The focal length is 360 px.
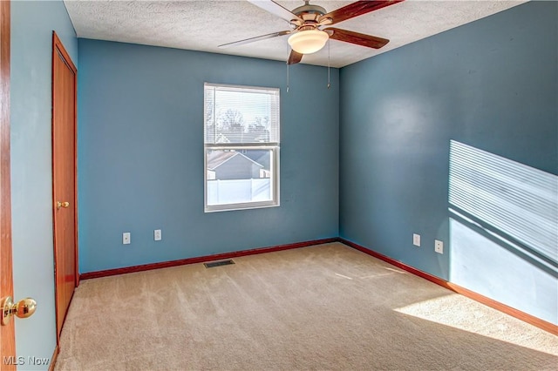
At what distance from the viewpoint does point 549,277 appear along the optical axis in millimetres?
2627

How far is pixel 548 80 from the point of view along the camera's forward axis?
2594mm

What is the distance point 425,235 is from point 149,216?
9.46 feet

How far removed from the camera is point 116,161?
146 inches

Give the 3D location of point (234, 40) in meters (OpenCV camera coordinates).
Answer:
(-0.45, -1.45, 3.64)

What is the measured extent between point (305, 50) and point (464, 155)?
1.79 meters

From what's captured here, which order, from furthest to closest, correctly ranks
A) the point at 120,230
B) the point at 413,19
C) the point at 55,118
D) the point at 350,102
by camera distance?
the point at 350,102, the point at 120,230, the point at 413,19, the point at 55,118

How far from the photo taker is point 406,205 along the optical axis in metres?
3.91

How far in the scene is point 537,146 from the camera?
2.67 meters

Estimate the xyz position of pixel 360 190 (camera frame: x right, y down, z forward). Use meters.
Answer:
(1.04, 0.06, 4.62)

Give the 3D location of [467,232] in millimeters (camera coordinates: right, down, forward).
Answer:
(1677, 422, 3230)

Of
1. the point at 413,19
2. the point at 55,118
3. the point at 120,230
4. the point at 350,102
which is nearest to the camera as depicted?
the point at 55,118

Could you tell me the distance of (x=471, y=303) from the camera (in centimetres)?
310

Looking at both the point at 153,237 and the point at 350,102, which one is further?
the point at 350,102

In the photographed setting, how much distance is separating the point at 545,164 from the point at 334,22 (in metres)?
1.82

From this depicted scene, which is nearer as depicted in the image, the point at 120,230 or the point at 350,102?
the point at 120,230

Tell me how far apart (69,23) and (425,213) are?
12.0ft

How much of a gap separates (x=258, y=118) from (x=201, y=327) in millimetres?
2597

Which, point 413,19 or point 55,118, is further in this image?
point 413,19

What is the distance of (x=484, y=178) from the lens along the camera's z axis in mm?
3068

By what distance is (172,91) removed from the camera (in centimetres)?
391

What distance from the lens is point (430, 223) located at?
143 inches

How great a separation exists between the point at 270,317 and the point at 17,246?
6.14ft
